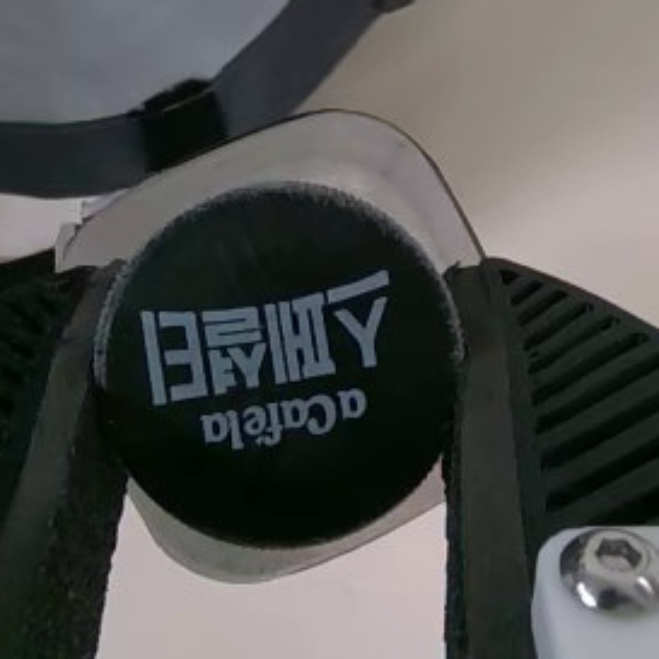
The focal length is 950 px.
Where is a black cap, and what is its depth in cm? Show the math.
Location: (278, 334)
Edges: (97, 366), (457, 366)
Apparent size = 457 − 97 = 360 px
Physical size ≈ 3.6 cm
Distance = focal length × physical size / apparent size = 950 × 3.6 / 360 = 9.5 cm
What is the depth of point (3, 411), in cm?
9.1
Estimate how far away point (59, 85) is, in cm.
30.4
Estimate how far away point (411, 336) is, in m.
0.094
